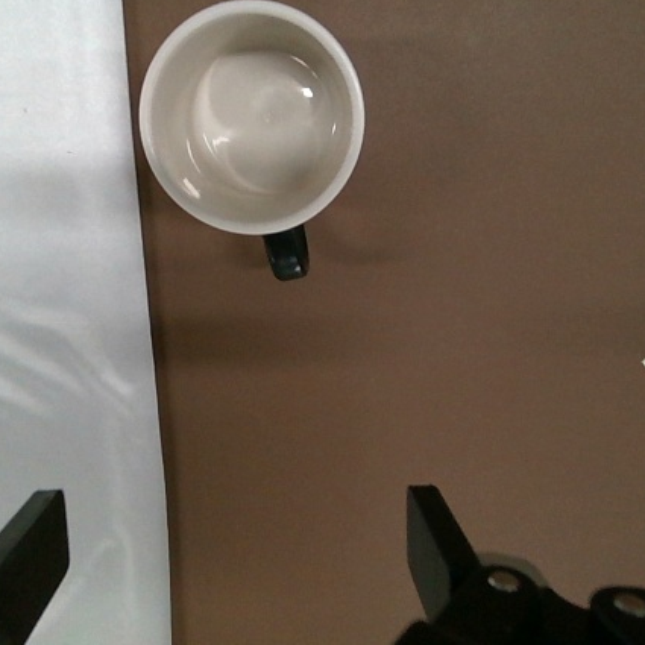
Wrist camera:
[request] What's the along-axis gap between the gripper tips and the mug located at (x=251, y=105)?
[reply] It's 17.6 cm.
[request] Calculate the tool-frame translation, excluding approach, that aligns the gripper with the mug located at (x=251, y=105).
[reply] The gripper should go 0.2 cm to the left and 13.8 cm up.
